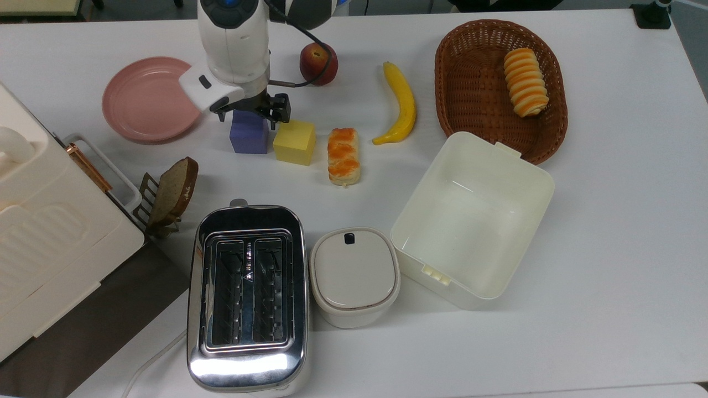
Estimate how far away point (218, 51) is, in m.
0.62
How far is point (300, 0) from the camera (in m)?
0.65
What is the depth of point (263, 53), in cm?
65.3
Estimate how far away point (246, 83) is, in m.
0.69
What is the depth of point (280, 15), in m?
0.67
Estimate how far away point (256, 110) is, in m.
0.82
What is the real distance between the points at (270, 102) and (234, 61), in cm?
18.5
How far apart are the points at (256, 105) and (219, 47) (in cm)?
17.6
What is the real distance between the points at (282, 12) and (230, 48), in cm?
10.1
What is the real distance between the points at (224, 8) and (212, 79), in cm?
14.3
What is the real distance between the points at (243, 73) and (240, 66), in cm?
2.5
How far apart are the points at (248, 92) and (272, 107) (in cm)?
14.3
